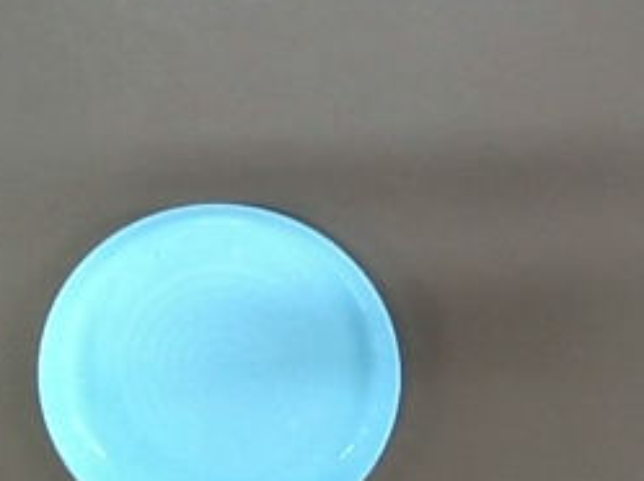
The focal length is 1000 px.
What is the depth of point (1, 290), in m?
0.514
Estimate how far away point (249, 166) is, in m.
0.510
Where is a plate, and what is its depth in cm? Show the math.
Pixel: (215, 342)
Endpoints: (40, 374), (399, 374)
Size in the image = 399 − 40 = 359 px
Physical size ≈ 18.3 cm
Distance = focal length × physical size ÷ size in the image = 1000 × 18.3 ÷ 359 = 51.0 cm
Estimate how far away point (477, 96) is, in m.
0.509
